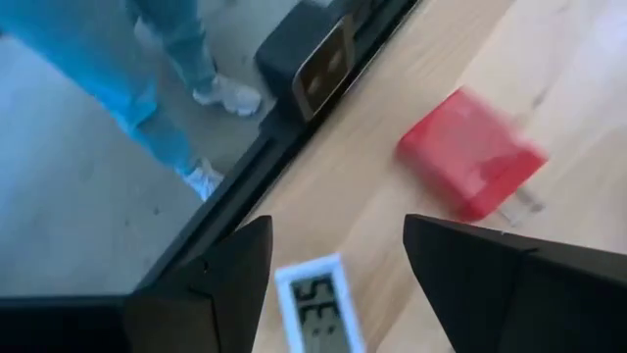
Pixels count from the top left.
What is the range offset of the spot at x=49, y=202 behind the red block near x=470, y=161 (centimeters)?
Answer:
94.2 centimetres
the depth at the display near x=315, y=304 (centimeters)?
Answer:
16.4 centimetres
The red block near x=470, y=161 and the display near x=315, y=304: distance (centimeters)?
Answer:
10.6 centimetres
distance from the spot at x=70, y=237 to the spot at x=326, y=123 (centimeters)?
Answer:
120.5 centimetres
